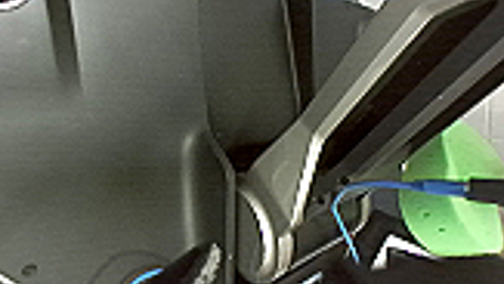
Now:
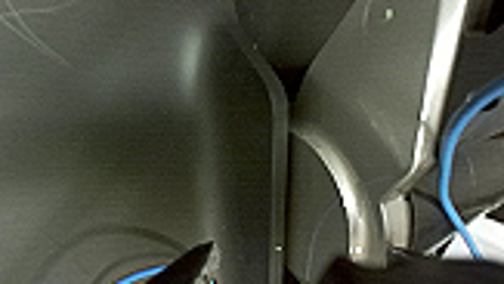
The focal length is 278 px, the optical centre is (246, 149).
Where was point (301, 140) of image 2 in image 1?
[243, 196]
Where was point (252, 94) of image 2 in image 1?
[217, 172]
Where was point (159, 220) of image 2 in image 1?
[161, 242]
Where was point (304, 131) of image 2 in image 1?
[245, 191]
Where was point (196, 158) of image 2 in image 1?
[184, 205]
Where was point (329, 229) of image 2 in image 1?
[256, 245]
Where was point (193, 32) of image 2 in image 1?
[186, 137]
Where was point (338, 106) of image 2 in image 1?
[260, 181]
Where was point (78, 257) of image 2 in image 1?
[117, 263]
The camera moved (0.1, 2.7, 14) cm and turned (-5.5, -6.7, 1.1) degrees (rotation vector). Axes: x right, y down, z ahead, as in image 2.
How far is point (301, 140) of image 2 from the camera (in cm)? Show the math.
Match in image 1: (243, 196)
Lens distortion: small
With the camera's turn undone = (243, 196) rotated by (5.5, 6.7, -1.1) degrees = (276, 169)
Shift in y = 169 - 140 = 29 px
Pixels from centre = 169 - 149 = 20 px
Depth = (focal length * move down - pixels from centre * move ahead) / shift = (278 * 2.7 - 20 * 14) / 29 = (750.6 - 280) / 29 = 470.6 / 29 = 16.2 cm
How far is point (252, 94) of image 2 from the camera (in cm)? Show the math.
Match in image 1: (217, 172)
Lens distortion: small
With the camera's turn undone = (217, 172) rotated by (5.5, 6.7, -1.1) degrees = (250, 145)
Shift in y = 145 - 94 = 51 px
Pixels from centre = 145 - 149 = -4 px
Depth = (focal length * move down - pixels from centre * move ahead) / shift = (278 * 2.7 - (-4) * 14) / 51 = (750.6 - (-56)) / 51 = 806.6 / 51 = 15.8 cm
